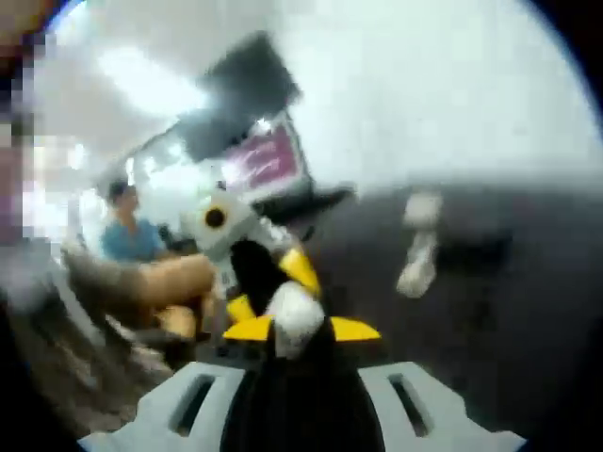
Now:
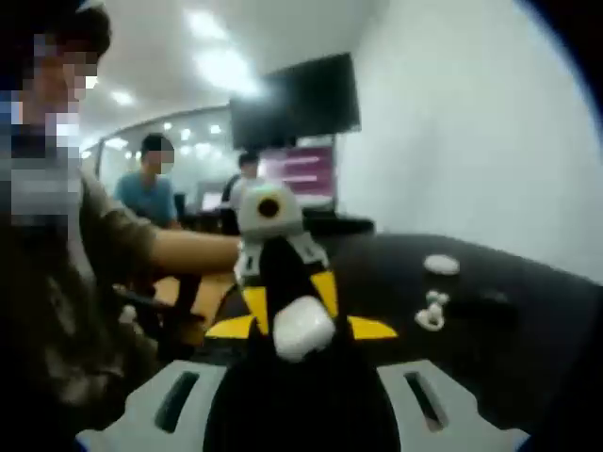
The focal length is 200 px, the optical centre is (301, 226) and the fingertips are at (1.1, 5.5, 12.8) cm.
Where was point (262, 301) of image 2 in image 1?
[246, 310]
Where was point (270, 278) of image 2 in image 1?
[247, 282]
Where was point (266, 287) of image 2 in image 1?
[247, 294]
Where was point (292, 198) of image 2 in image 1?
[235, 199]
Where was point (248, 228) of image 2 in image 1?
[208, 245]
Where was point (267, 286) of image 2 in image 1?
[247, 293]
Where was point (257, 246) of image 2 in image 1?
[225, 257]
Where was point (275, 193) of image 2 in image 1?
[213, 204]
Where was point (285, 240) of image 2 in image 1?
[251, 240]
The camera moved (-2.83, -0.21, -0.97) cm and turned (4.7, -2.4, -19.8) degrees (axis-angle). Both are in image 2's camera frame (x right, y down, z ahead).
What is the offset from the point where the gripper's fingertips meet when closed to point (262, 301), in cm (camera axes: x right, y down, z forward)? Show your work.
In image 1: (246, 310)
Lens distortion: too large to triangulate
Estimated depth ≈ 15.0 cm
Right of the camera ≈ -3.1 cm
Down from the camera ≈ 6.1 cm
From the fingertips = (right, down, depth) − fingertips = (-3.1, 6.1, 15.0) − (1.1, 5.5, 12.8) = (-4.2, 0.6, 2.2) cm
Between the fingers? no
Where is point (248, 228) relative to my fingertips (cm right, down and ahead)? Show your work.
In image 1: (208, 245)
Lens distortion: too large to triangulate
Estimated depth ≈ 21.9 cm
Right of the camera ≈ -6.0 cm
Down from the camera ≈ 0.2 cm
From the fingertips = (right, down, depth) − fingertips = (-6.0, 0.2, 21.9) − (1.1, 5.5, 12.8) = (-7.1, -5.3, 9.1) cm
Between the fingers? no
